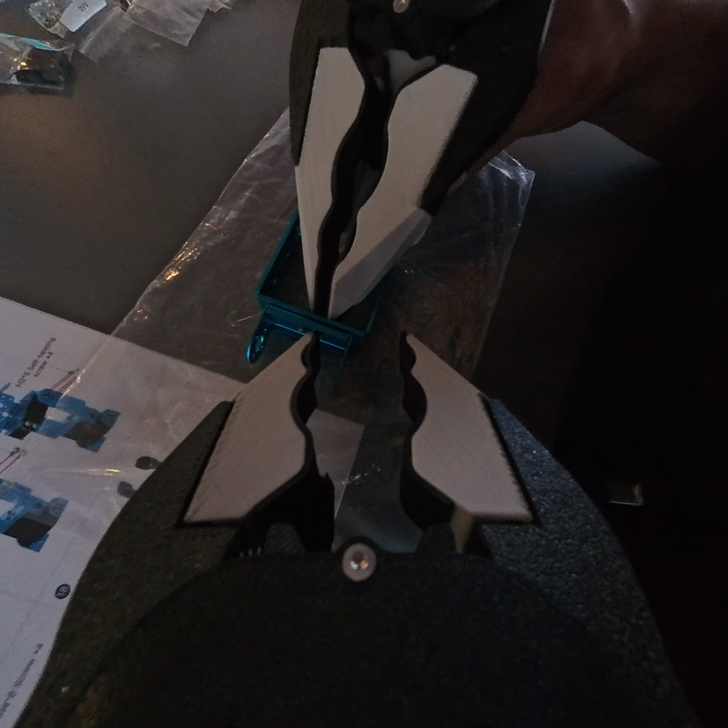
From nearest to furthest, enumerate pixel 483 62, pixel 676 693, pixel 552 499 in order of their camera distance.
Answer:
pixel 676 693, pixel 552 499, pixel 483 62

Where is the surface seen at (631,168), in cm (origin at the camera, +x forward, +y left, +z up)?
(23.6, -20.7, 15.2)

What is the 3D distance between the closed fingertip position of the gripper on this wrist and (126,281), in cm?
12.8

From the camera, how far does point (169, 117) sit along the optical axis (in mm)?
192

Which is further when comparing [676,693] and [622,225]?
[622,225]

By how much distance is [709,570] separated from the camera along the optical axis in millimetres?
111

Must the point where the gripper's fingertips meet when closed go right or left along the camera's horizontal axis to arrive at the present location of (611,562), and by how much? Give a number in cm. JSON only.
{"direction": "right", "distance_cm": 4.5}

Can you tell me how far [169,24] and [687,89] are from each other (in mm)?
337

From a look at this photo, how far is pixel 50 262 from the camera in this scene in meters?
0.157

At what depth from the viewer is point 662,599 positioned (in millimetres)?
123

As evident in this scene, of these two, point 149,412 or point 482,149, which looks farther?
point 149,412

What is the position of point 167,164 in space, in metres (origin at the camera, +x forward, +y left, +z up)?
(0.183, 0.118, 0.119)

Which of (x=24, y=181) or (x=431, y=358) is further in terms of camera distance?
(x=24, y=181)

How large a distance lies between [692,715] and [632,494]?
0.420 feet

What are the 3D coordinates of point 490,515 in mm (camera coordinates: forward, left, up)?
(63, -26, -31)

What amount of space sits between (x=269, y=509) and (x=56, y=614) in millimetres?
133

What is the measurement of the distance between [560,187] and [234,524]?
28.1 cm

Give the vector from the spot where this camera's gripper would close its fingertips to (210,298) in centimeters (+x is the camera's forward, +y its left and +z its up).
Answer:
(1.1, 8.2, 2.1)

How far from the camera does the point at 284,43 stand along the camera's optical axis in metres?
0.223

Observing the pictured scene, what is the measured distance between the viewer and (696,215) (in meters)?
0.179

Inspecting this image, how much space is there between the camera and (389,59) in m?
0.123

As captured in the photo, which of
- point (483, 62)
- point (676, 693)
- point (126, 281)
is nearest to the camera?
point (676, 693)

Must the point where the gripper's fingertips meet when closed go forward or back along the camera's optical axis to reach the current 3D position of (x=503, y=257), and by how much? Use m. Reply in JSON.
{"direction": "forward", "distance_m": 0.044}

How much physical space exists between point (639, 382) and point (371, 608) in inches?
7.29

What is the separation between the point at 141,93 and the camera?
0.637 feet

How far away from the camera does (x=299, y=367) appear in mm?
107

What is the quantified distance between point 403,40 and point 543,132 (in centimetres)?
9.5
